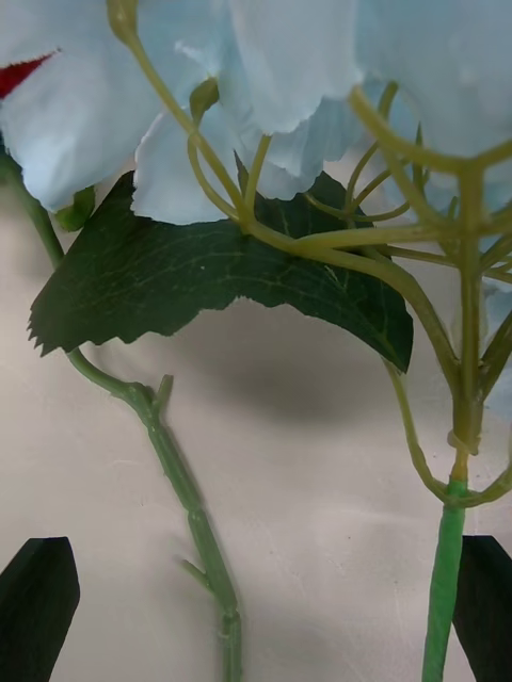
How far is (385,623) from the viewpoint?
0.394ft

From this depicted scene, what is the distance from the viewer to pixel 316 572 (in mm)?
123

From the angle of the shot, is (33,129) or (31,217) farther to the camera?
(31,217)

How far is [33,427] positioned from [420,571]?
12.8 cm

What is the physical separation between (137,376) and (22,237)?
0.195 ft

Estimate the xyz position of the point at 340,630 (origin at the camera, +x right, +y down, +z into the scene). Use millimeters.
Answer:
(27, 85, 123)

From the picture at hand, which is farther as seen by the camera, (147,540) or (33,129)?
(147,540)

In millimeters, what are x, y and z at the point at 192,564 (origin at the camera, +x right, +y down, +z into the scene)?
(-18, 70, 131)

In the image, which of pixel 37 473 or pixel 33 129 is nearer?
pixel 33 129

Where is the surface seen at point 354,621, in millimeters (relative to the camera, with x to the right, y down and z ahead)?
(31, 82, 122)

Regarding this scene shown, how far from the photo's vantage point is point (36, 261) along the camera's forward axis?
0.443ft

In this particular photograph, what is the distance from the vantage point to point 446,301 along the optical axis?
4.38 inches

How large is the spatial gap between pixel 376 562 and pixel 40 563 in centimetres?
8.8

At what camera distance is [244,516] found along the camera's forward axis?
12.7 cm

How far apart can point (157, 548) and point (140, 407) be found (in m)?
0.046

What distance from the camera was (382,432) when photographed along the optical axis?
11.7cm

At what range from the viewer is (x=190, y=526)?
13.0 centimetres

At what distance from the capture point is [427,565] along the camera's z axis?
0.383 ft

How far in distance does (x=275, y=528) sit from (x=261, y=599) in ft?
0.077

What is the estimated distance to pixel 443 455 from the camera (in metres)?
0.114
